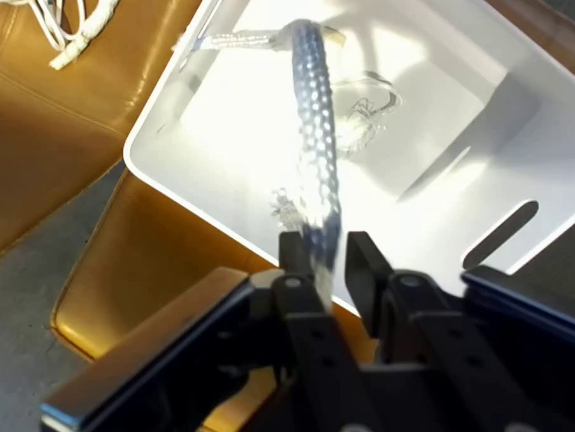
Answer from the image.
Comparing how far point (255,83) and point (205,211) are from the camera, the farther is point (255,83).
Relative to the camera, point (162,330) sits at a depth of 105 mm.
Relative to the camera, point (385,241) sits at a depth of 644 mm.
Point (195,78) sits 540 mm from the camera.
From the lens, point (174,79) is about 437 mm away.
In camera coordinates, point (16,178) has a depth of 455 mm.
As the crow flies, point (16,178) to point (174,79) is 194 mm.
